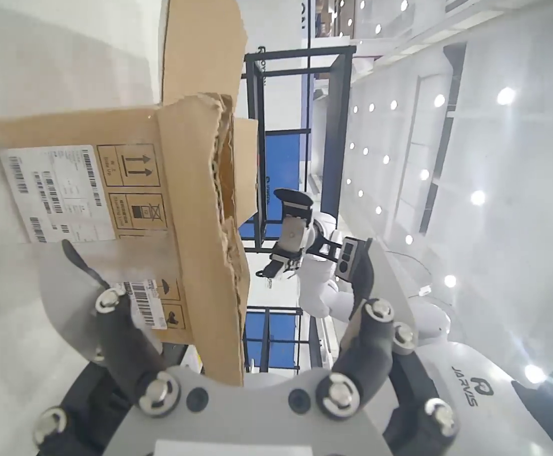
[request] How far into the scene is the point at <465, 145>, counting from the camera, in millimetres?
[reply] 3912 millimetres
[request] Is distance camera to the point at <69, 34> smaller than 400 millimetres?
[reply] yep
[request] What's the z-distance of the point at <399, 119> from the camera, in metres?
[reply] 5.000 metres
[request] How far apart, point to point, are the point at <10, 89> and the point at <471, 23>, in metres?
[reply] 5.009 metres
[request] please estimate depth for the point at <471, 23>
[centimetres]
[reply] 324.7 centimetres
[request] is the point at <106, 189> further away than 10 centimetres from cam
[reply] yep
